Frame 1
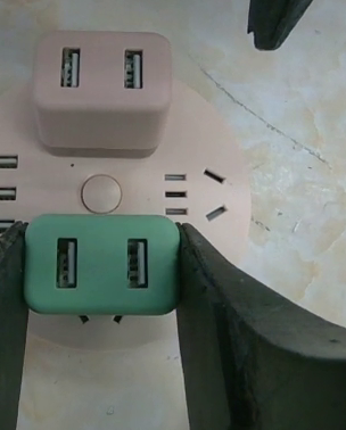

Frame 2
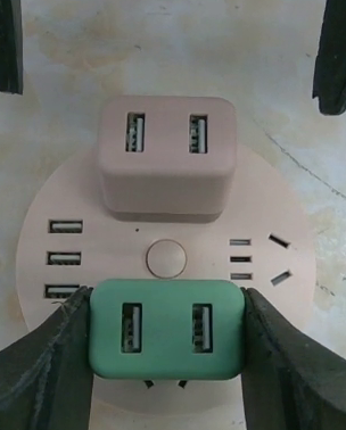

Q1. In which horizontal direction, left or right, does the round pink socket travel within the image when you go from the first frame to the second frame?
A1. Right.

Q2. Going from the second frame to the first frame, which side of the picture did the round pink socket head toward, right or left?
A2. Left.

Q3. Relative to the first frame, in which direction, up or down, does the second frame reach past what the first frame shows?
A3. Up.

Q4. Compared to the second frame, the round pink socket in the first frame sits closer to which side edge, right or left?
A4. Left.

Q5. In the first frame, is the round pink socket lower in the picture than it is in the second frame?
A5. No.

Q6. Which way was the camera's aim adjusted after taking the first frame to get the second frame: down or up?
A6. Up.

